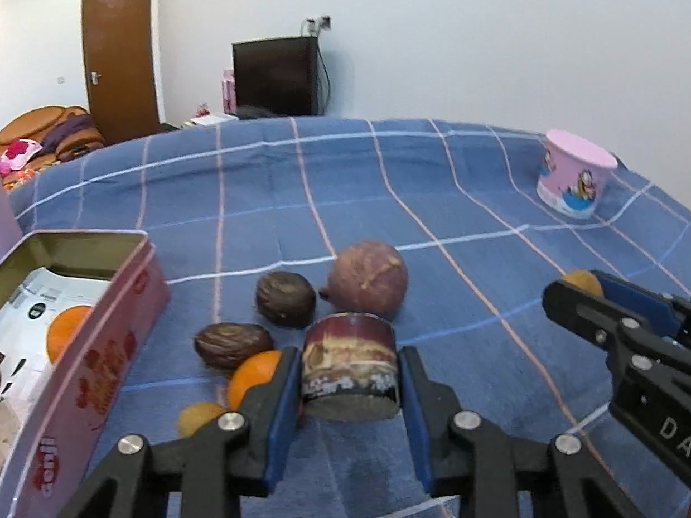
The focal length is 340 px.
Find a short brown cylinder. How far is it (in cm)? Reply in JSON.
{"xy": [351, 368], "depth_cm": 10.2}
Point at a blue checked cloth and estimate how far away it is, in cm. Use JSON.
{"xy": [233, 202], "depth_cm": 32.2}
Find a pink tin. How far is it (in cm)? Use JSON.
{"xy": [576, 169], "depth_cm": 31.8}
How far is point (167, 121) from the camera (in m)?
3.49
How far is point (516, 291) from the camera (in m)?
0.23
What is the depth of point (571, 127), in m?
0.85
